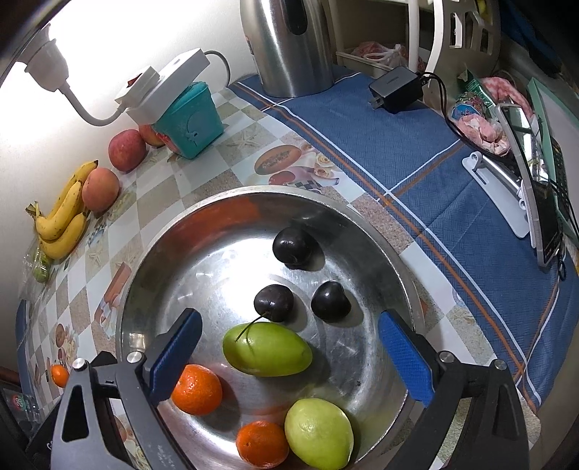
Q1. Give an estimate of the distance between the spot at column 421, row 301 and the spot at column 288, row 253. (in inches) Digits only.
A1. 4.2

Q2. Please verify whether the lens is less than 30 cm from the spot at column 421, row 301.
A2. Yes.

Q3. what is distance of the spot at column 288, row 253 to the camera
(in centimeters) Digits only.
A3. 15.8

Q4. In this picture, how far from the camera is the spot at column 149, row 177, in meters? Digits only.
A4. 0.271

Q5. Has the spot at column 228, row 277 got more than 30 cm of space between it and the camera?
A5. No.

